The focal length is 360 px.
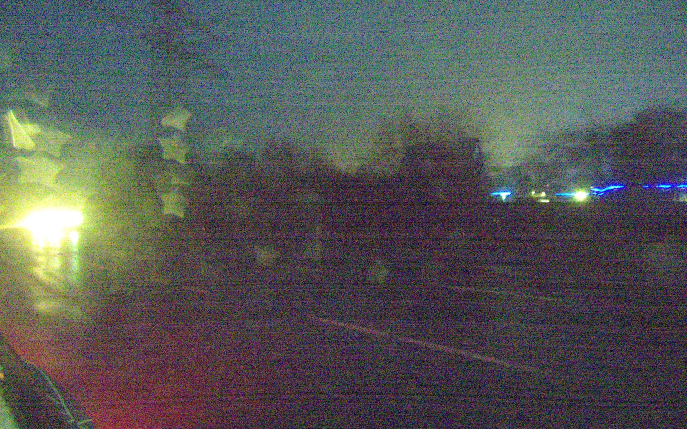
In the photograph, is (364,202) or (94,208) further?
(94,208)

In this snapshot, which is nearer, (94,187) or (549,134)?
(549,134)

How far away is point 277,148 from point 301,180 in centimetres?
423

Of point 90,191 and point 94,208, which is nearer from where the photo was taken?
point 94,208

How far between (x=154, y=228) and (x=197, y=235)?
34.7 feet

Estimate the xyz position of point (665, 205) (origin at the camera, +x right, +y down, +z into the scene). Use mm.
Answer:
(16877, -394, 18391)

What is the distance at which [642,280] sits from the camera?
807cm

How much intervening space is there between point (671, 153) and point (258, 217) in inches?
1165

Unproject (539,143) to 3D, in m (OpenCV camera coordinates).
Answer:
(12.53, -4.26, 22.26)

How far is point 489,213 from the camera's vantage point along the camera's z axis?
22.6 meters

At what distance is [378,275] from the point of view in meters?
26.7

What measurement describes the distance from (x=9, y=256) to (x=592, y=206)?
29905 mm

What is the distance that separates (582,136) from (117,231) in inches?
2101

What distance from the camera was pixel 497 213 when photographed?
2246 centimetres

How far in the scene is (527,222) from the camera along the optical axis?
20141 mm

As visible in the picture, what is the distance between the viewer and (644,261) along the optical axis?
60.2 ft

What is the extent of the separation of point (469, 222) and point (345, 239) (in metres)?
8.70

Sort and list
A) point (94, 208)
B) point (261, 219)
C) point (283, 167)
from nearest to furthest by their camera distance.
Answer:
point (261, 219)
point (283, 167)
point (94, 208)

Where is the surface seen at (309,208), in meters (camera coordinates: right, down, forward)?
(-2.50, -0.35, 30.84)

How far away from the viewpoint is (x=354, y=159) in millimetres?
28405

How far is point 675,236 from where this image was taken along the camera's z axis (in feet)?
55.8

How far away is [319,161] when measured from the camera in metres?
30.6

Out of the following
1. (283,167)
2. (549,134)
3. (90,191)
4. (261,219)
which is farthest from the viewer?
(90,191)
